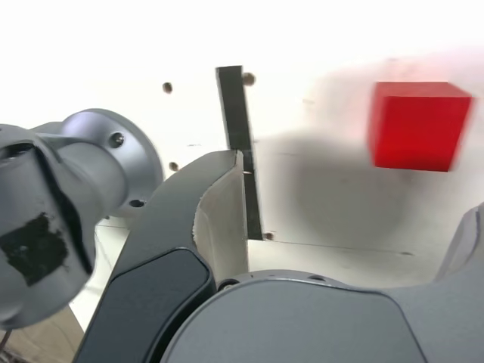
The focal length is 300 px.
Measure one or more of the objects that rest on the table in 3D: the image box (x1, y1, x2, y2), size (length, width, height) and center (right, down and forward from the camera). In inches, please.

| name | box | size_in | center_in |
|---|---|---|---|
| red cube | [368, 82, 472, 172] | [1.6, 1.6, 1.7] | [3.8, -1.4, 6.8] |

